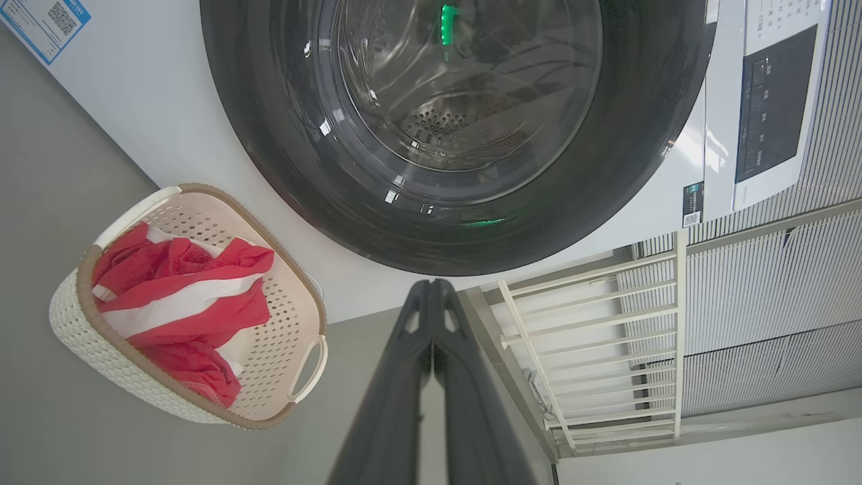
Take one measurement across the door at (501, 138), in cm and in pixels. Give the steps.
Physical size ≈ 49.7 cm
Edges: (238, 138), (677, 138)
Apparent size = 677 − 238 = 439 px
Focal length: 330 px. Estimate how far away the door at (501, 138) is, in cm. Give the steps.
Distance from the camera = focal length × physical size ÷ apparent size = 330 × 49.7 ÷ 439 = 37.4 cm
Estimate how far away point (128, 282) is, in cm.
37.7
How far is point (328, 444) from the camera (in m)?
0.699
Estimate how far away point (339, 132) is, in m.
0.408
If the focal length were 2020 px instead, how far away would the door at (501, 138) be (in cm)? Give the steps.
Distance from the camera = focal length × physical size ÷ apparent size = 2020 × 49.7 ÷ 439 = 228.7 cm
